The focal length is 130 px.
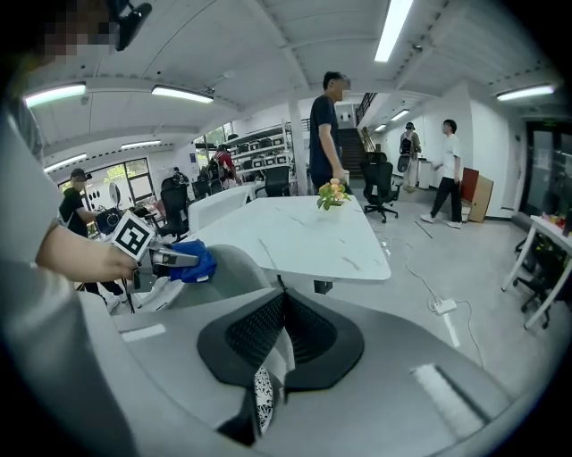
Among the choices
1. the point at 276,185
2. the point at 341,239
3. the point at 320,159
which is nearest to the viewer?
the point at 341,239

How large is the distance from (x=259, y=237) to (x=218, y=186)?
6.982 ft

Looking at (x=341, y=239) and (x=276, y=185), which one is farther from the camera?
(x=276, y=185)

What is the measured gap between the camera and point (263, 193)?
2.586 metres

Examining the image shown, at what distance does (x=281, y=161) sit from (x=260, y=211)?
2560 millimetres

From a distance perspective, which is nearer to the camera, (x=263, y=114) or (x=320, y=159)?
(x=320, y=159)

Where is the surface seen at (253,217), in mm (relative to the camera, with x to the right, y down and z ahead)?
(-162, -26, 642)

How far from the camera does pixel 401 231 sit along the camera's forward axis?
5.266 feet

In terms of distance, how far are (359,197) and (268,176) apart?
7.468 feet

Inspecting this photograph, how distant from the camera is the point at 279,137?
269.0 cm

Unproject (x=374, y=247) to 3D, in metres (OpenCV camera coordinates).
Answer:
(0.224, 0.064, 0.309)

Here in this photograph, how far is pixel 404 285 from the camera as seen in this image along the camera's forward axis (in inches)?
34.88

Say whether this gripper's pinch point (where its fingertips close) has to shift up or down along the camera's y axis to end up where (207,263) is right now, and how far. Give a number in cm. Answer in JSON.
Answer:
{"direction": "down", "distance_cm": 4.7}

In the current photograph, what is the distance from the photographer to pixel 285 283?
1.155 metres

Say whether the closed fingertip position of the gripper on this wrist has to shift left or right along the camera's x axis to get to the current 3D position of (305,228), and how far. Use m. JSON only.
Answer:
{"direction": "right", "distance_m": 0.071}

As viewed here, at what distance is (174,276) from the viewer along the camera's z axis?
0.801 ft

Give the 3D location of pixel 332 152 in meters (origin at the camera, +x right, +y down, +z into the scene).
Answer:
(0.334, -0.523, 0.905)

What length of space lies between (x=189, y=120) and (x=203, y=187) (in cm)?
213.5

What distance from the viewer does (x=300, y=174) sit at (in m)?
3.227

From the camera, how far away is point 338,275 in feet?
0.825

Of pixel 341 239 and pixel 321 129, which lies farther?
pixel 321 129

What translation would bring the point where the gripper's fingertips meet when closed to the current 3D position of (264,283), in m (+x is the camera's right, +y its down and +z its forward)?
(-0.039, 0.070, 0.151)

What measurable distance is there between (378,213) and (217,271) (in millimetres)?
2701

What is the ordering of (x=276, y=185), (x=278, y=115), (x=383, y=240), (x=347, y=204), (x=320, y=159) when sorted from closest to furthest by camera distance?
(x=347, y=204) < (x=320, y=159) < (x=383, y=240) < (x=276, y=185) < (x=278, y=115)

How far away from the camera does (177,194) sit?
155.3cm

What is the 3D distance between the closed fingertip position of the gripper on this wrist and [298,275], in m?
0.184

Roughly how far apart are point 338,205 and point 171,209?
211.4 cm
